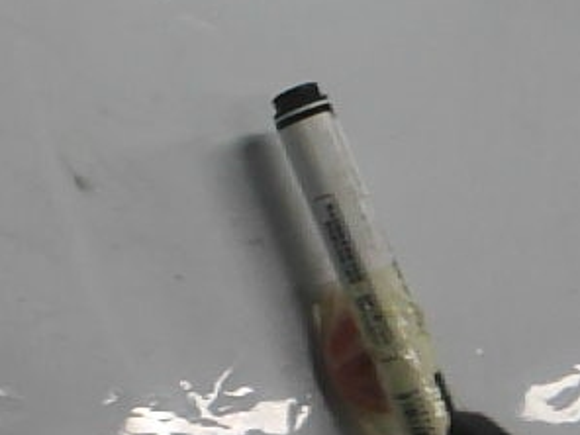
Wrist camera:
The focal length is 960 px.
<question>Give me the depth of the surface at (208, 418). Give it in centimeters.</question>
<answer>25cm</answer>
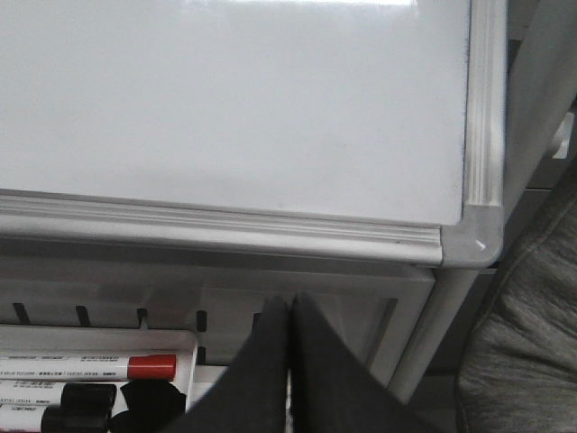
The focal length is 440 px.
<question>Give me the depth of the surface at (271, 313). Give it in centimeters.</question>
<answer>10cm</answer>
